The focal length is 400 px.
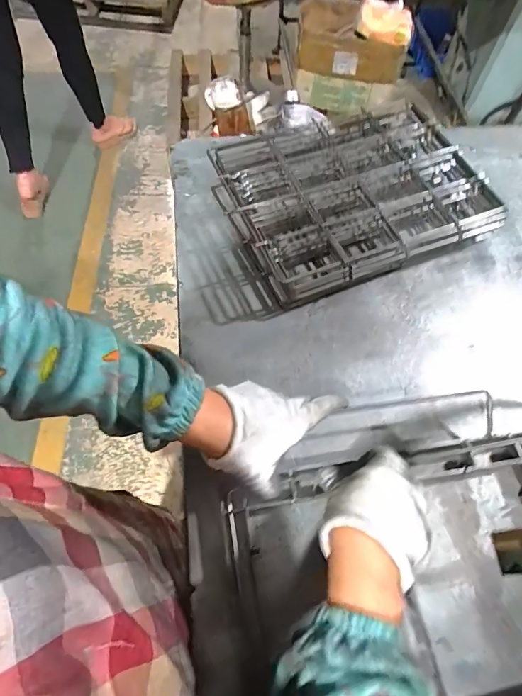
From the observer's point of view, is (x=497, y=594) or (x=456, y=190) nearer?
(x=497, y=594)

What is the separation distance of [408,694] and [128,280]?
1.535 m

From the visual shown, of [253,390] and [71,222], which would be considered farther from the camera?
[71,222]

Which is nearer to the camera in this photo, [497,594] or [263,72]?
[497,594]

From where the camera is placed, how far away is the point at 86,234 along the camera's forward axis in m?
1.734

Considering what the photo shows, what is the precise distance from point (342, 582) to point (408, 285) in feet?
1.195

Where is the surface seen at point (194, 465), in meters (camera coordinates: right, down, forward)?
(-0.061, 0.109, 0.369)

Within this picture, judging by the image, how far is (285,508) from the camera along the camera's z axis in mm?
381

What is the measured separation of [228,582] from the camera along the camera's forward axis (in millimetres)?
358

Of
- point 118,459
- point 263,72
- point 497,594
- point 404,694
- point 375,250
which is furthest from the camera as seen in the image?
point 263,72

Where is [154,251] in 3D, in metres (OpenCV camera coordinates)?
(-0.438, -0.394, 1.637)

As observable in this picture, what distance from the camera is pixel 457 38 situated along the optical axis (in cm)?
190.4

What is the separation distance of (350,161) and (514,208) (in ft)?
0.819

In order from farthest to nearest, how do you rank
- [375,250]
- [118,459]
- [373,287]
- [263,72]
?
[263,72] → [118,459] → [373,287] → [375,250]

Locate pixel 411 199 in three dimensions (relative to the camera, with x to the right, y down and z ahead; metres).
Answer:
(0.188, -0.185, 0.497)

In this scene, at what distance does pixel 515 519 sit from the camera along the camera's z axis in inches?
15.43

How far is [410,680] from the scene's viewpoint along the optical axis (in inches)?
8.66

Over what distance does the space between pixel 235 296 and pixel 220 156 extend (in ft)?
0.661

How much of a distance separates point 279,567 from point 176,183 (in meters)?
0.505

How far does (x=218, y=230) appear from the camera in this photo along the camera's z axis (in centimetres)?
54.1

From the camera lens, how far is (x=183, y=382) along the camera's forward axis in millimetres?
297

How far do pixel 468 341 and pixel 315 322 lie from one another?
0.185 m

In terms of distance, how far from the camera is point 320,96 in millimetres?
1148
